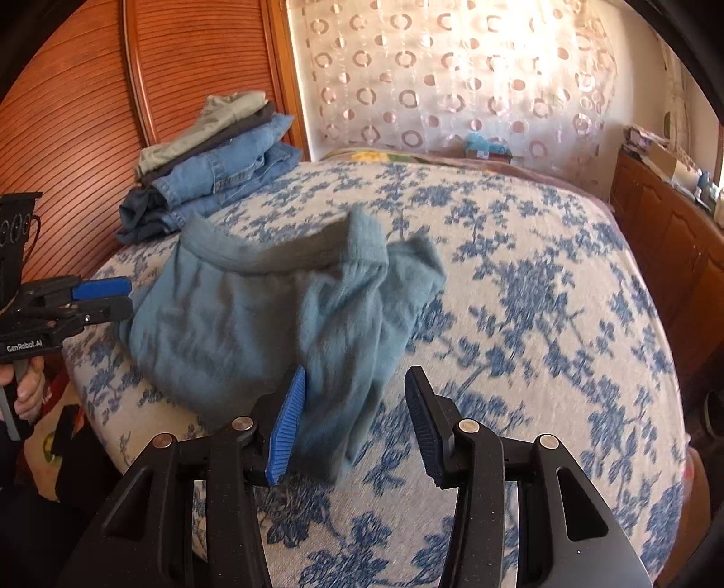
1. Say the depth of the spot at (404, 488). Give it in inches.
about 4.0 inches
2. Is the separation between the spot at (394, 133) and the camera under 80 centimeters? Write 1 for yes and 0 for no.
0
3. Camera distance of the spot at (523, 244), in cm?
about 21.9 centimeters
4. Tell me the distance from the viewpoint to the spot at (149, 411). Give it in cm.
about 13.7 centimeters
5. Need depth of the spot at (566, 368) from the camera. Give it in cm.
about 12.8 centimeters
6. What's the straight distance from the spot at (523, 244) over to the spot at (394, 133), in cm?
about 201.9 centimeters
